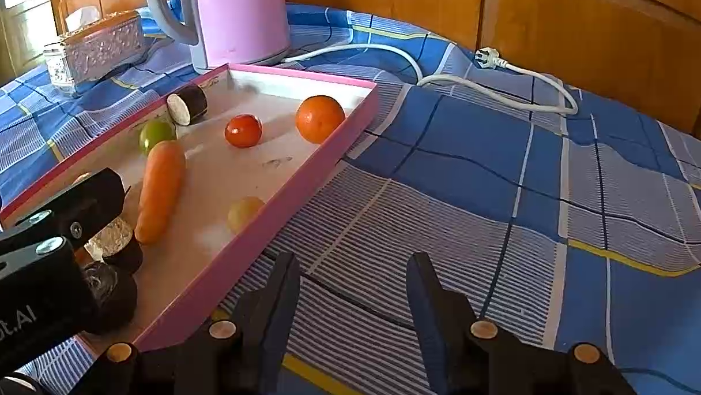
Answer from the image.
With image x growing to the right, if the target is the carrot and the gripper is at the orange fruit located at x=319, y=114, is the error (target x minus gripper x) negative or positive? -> negative
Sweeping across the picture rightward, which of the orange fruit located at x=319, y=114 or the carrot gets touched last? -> the orange fruit
